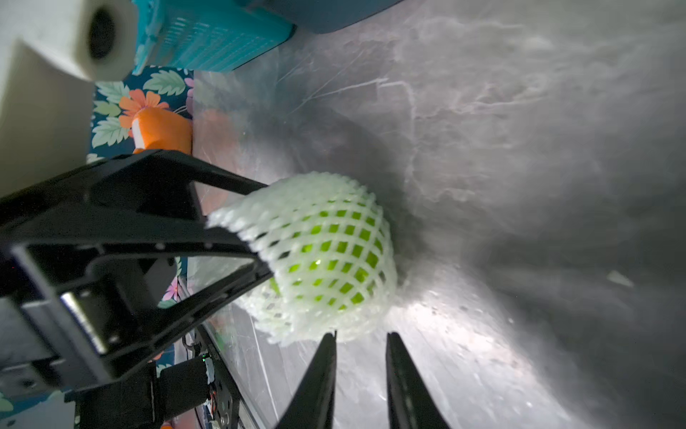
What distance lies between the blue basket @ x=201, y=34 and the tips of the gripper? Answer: Approximately 26.4 centimetres
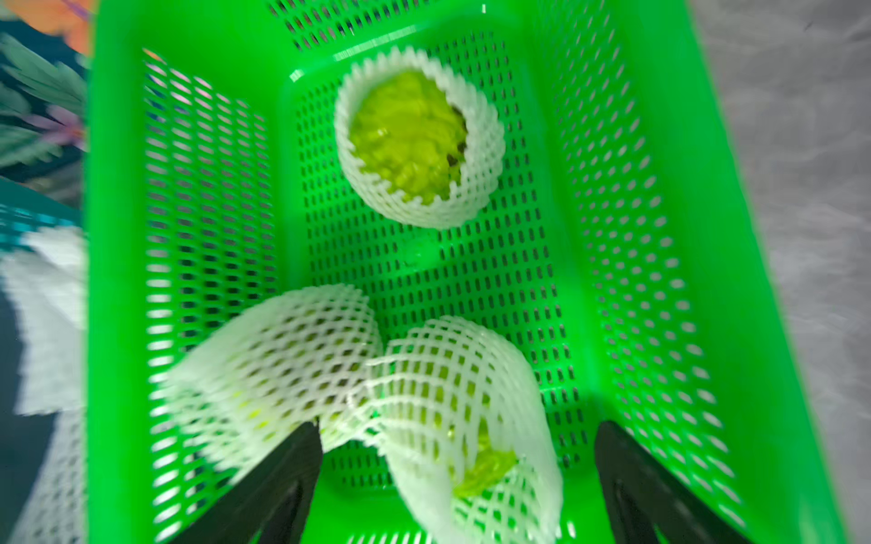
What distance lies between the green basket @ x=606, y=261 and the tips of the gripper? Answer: Approximately 11.6 centimetres
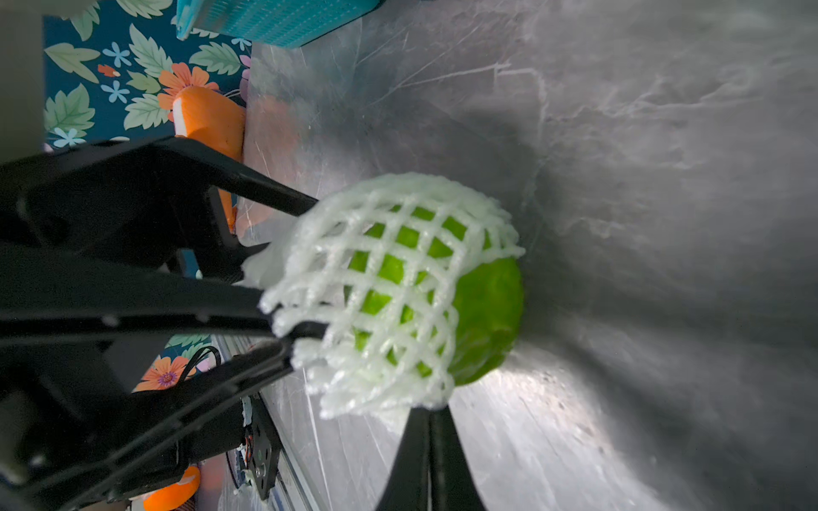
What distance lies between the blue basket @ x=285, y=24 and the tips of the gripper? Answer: Approximately 31.9 centimetres
